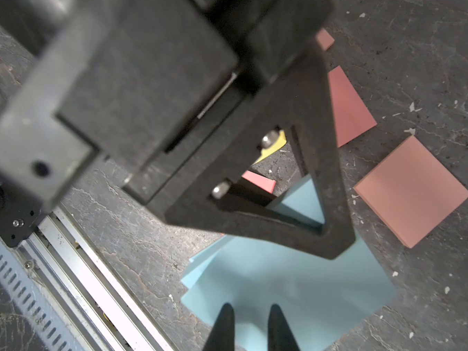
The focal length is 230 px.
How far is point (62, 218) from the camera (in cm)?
31.0
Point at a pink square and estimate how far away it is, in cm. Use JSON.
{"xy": [412, 192], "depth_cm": 24.2}
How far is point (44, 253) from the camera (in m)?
0.311
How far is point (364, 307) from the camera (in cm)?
11.4
